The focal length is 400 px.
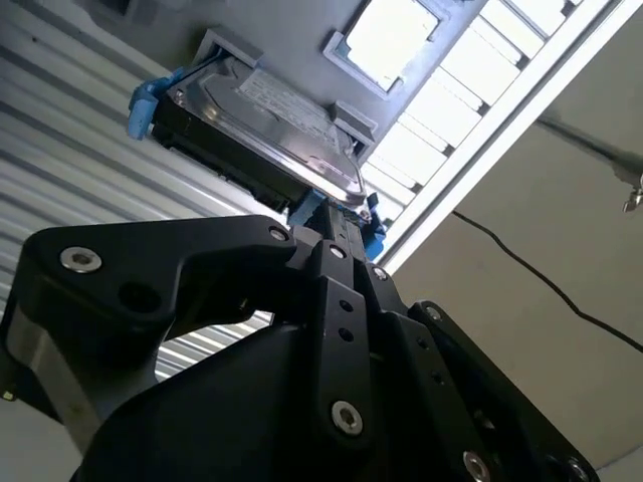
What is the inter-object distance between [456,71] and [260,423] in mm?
295

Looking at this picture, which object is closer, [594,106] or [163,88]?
[163,88]

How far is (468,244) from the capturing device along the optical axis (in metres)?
1.334

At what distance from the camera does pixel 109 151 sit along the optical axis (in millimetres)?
316

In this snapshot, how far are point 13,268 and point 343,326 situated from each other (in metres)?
0.420

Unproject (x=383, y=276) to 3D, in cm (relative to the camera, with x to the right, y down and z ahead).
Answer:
(1.9, 1.0, 12.4)

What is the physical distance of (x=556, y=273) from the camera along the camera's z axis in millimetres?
1405

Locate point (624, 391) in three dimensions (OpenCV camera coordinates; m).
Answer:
(1.366, 0.663, 1.778)

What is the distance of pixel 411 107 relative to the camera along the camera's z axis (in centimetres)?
30.2

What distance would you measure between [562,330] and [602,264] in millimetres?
331

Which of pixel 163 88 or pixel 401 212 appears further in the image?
pixel 401 212

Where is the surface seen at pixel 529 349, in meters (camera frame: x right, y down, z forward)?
(0.858, 0.436, 1.626)

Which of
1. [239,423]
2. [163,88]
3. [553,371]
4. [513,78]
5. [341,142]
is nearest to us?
[239,423]

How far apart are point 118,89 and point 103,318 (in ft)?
0.938

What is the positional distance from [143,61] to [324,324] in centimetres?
27.9

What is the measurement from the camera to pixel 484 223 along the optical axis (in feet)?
4.217

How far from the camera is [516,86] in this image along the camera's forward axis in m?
0.296

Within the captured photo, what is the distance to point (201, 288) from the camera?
0.091 metres

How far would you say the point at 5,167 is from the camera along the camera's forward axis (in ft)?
1.053

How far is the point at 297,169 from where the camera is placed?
16.9 cm

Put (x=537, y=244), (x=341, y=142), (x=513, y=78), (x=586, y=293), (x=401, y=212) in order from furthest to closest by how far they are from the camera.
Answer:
(x=586, y=293), (x=537, y=244), (x=401, y=212), (x=513, y=78), (x=341, y=142)

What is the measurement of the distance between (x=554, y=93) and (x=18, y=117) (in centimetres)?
40.8
